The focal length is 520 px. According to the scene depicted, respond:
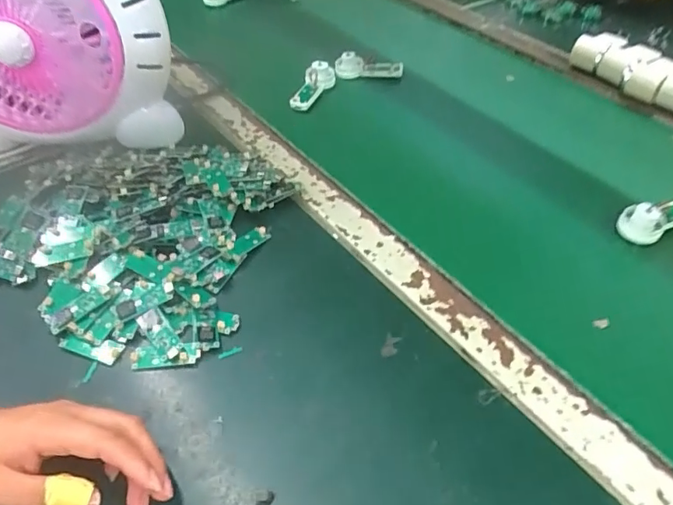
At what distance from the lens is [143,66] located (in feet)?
1.748

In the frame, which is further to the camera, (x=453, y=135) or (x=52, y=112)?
(x=453, y=135)

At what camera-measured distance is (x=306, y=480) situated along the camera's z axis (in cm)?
34.0

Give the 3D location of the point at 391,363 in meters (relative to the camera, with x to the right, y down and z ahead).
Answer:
(0.043, 0.086, 0.399)

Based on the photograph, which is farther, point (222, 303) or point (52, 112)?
point (52, 112)

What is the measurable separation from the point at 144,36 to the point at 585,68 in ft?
1.843

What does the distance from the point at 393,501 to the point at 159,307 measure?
234mm

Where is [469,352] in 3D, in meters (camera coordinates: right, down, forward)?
(0.105, 0.079, 0.403)

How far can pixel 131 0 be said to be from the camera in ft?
1.599

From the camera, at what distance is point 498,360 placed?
39.5cm

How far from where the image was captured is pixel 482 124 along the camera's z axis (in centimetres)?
66.0

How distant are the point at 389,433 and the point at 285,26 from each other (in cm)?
70.7

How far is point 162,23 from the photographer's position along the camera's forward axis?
0.518m

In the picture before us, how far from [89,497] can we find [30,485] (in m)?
0.032

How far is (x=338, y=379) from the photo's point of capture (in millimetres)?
391

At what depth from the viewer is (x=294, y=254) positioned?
481mm

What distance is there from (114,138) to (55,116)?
60 mm

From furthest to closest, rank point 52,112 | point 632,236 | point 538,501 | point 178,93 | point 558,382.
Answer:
1. point 178,93
2. point 52,112
3. point 632,236
4. point 558,382
5. point 538,501

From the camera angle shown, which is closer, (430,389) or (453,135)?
(430,389)

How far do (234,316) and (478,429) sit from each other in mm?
209

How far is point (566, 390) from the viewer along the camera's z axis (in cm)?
37.8

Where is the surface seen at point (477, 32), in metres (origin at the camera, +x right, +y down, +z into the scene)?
(0.233, -0.363, 0.838)

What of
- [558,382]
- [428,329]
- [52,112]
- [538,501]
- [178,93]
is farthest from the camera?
[178,93]
